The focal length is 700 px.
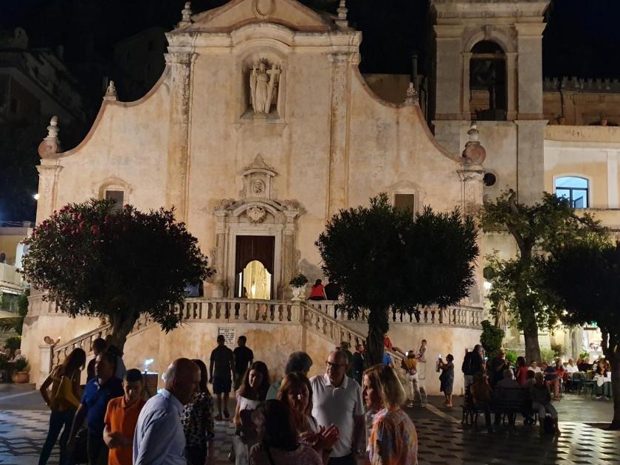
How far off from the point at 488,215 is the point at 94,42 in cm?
5770

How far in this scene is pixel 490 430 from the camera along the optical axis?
1506cm

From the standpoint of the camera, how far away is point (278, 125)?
87.0 ft

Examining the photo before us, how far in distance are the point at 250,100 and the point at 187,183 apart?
13.3ft

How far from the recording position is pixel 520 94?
31.0 meters

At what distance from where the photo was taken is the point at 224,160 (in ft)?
86.7

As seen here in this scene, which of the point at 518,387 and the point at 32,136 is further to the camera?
the point at 32,136

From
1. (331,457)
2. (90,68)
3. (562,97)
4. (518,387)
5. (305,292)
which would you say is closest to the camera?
(331,457)

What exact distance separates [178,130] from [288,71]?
4778 mm

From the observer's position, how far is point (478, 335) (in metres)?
23.2

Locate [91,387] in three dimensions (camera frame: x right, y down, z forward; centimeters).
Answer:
(-229, 162, 723)

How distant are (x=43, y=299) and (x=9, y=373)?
3.33 metres

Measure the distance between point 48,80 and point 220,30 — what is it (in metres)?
31.2

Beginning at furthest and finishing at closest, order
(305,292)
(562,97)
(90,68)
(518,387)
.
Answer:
(90,68), (562,97), (305,292), (518,387)

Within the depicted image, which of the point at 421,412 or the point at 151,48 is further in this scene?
the point at 151,48

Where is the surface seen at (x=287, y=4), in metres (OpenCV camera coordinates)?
(-0.87, -8.71, 26.87)

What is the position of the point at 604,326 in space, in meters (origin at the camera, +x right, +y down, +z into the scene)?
(7.03, 2.25, 16.76)

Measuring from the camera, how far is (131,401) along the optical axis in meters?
5.73

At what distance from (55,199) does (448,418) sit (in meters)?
17.1

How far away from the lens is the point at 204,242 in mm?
25892

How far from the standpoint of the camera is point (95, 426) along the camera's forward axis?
696 cm

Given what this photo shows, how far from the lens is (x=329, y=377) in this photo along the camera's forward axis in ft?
21.0
